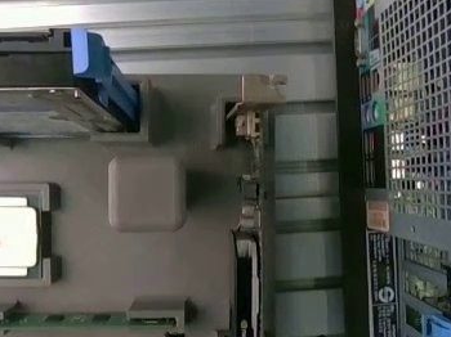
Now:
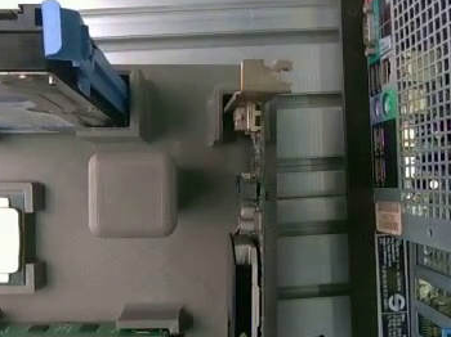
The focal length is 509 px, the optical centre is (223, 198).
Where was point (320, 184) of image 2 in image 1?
[315, 185]
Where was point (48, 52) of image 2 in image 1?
[76, 71]
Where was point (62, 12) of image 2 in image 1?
[88, 35]
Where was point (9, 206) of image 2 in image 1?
[27, 205]
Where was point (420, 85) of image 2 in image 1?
[405, 94]
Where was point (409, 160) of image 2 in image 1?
[395, 162]
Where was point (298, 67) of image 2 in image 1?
[294, 77]
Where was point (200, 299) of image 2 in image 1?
[204, 290]
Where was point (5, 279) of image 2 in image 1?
[24, 273]
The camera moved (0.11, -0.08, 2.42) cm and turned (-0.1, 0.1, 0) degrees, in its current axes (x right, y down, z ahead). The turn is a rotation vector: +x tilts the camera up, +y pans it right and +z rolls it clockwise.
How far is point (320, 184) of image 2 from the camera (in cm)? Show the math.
Match in image 1: (315, 185)
Lens distortion: small
With the camera's turn undone = (315, 185) rotated by (0.1, -0.1, 0) degrees = (314, 184)
Disparity in x = 314 - 320 = -6 px, too small to triangulate
Depth by eye: about 31.8 cm
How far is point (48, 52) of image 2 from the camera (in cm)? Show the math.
Match in image 1: (76, 71)
Lens distortion: small
With the camera's turn undone = (76, 71) rotated by (0.1, -0.1, 0) degrees = (75, 70)
Disparity in x = 75 - 48 = 27 px
Pixels from centre = 75 - 223 = -148 px
Depth = (focal length * move right - pixels from centre * move ahead) / disparity = (509 * 0.11 - (-148) * 2.42) / 27 = (55.99 - (-358.16)) / 27 = 414.15 / 27 = 15.3 cm
